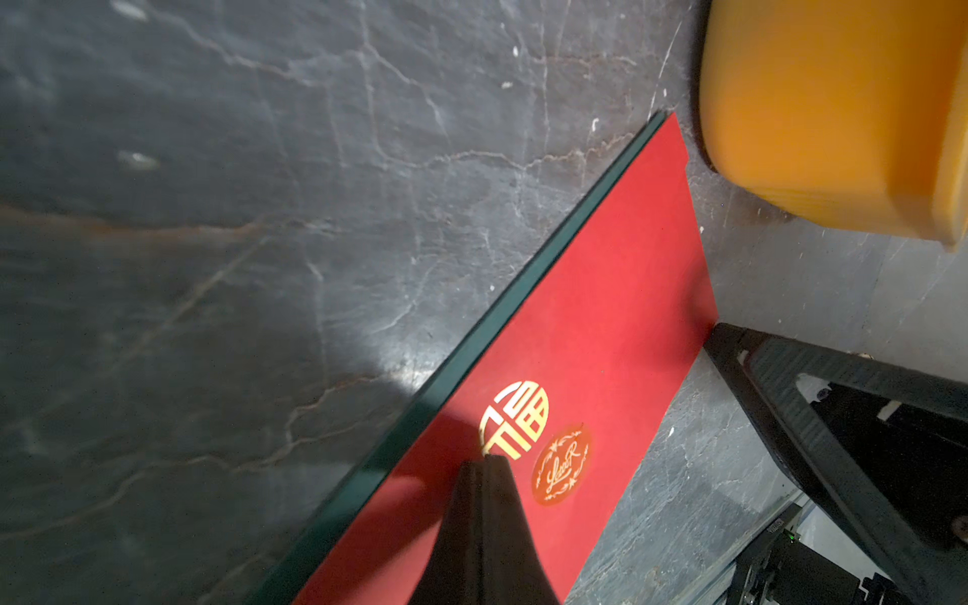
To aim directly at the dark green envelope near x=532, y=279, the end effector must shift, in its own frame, up.
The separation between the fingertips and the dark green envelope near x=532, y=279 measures 5.5 cm.
